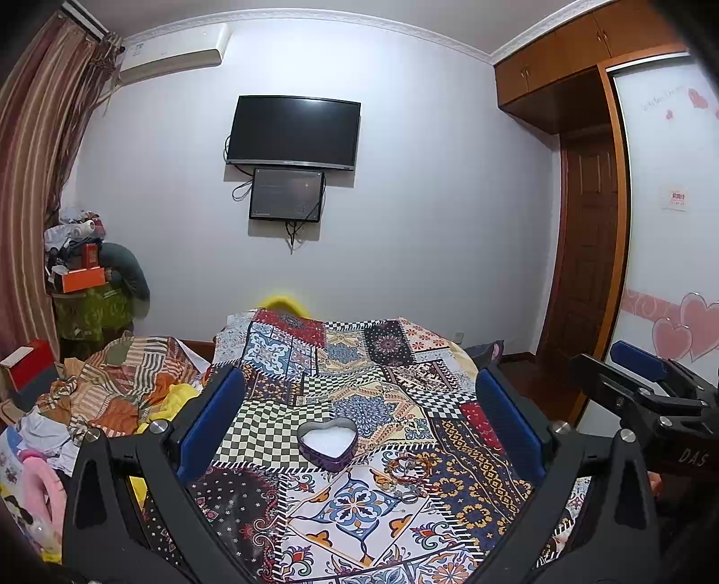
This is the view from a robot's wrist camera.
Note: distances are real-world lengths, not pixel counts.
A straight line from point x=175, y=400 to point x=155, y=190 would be 141.1 centimetres long.
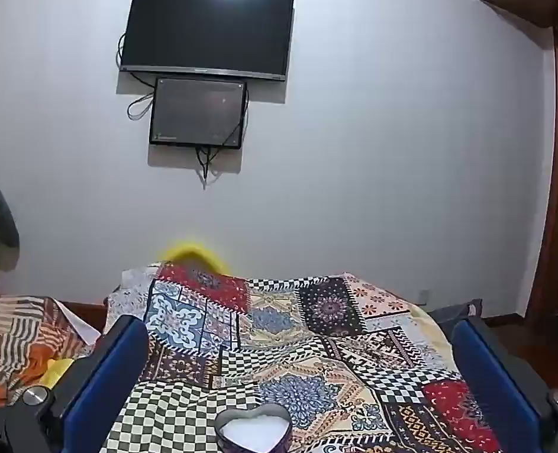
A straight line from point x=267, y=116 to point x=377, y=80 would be 56.8 centimetres long.
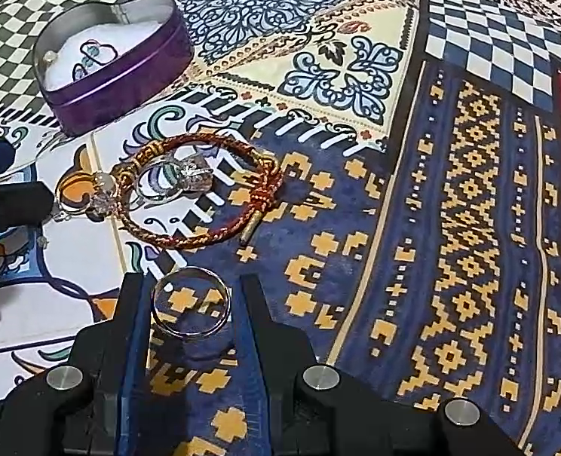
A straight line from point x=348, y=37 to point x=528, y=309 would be 15.5 centimetres long.
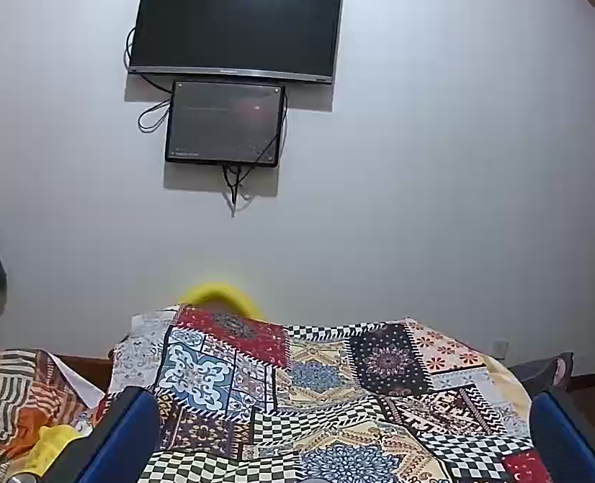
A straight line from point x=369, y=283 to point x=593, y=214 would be 115.7 centimetres long.
